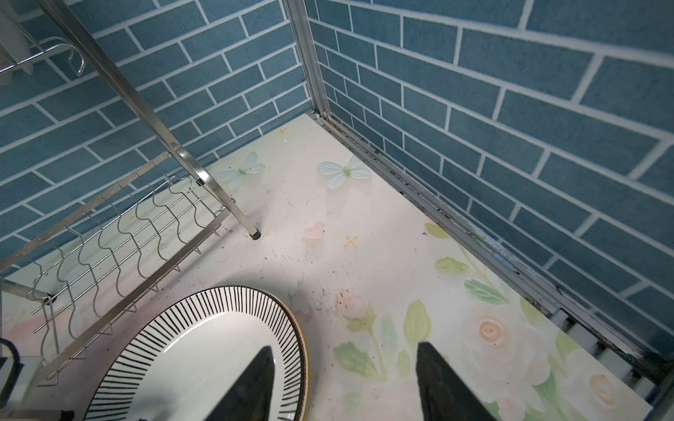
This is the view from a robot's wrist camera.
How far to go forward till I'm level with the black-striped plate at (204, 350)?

Approximately 139 mm.

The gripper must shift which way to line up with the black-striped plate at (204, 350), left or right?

Left.

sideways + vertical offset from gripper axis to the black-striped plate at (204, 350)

179 mm to the left, then 193 mm down.

